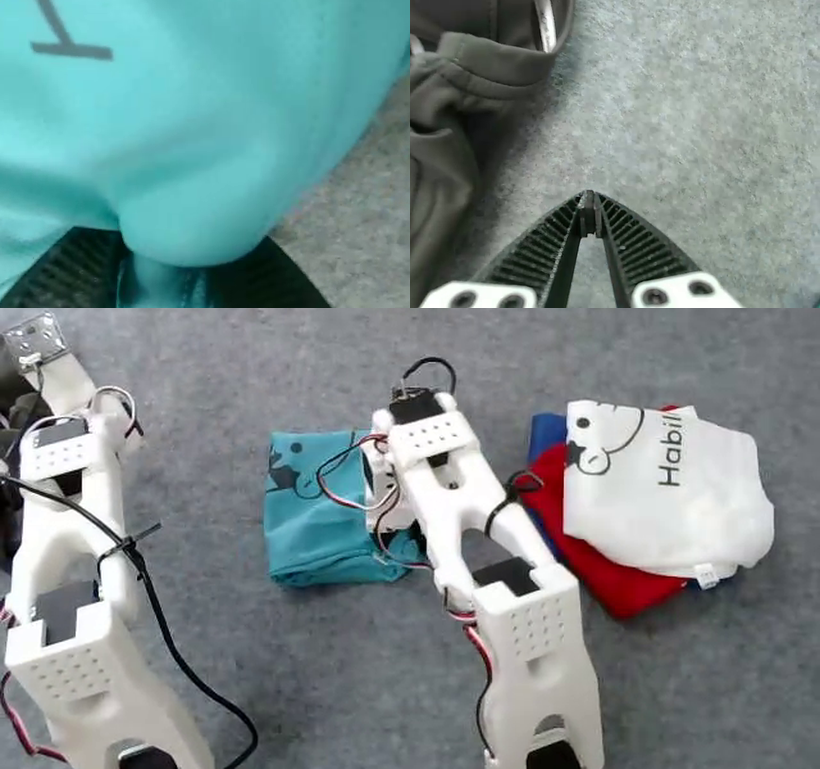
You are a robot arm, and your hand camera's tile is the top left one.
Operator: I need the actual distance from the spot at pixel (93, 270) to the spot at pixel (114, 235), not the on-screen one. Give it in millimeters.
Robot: 15 mm
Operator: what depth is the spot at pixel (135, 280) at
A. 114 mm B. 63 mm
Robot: A
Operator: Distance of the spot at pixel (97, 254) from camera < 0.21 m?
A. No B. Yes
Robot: B
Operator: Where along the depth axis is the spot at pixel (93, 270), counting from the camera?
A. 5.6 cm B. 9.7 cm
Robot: B
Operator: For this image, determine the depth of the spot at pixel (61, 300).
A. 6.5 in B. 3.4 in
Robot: B
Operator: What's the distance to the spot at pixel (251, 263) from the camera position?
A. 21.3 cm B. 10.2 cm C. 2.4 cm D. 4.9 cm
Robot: B
